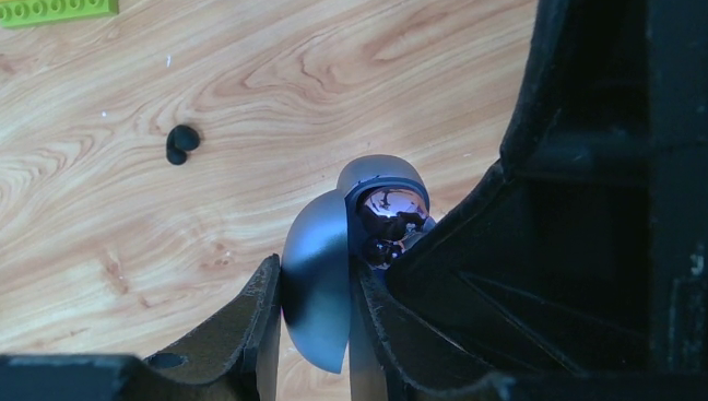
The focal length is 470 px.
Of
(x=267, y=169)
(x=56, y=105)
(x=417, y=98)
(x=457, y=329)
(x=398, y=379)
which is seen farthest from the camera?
(x=56, y=105)

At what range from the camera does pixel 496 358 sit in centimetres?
11.0

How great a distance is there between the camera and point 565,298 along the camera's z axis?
8.9 cm

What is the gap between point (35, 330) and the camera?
0.362m

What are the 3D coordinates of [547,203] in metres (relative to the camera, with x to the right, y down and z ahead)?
(0.032, 0.001, 0.081)

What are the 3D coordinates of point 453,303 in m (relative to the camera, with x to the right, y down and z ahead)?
(0.023, 0.024, 0.113)

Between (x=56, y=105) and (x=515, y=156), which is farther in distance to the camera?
(x=56, y=105)

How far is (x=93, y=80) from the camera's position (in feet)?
1.065

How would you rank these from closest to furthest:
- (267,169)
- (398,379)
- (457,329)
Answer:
(398,379), (457,329), (267,169)

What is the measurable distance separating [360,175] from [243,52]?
19.5cm

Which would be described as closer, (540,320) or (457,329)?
(540,320)

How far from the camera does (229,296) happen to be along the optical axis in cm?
31.9

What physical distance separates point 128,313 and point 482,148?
274mm

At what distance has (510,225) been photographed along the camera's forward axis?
0.293ft

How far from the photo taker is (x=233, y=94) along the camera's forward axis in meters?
0.303

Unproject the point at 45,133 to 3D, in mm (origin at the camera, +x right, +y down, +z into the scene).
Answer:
(-232, -50, 339)

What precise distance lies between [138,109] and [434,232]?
0.280 meters

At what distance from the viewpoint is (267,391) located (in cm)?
9.8

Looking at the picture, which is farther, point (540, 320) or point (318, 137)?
point (318, 137)

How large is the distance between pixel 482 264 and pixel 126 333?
325 millimetres

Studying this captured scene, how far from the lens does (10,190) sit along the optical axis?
35.1 cm

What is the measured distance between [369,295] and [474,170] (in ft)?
0.593

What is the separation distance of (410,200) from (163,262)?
0.814 feet
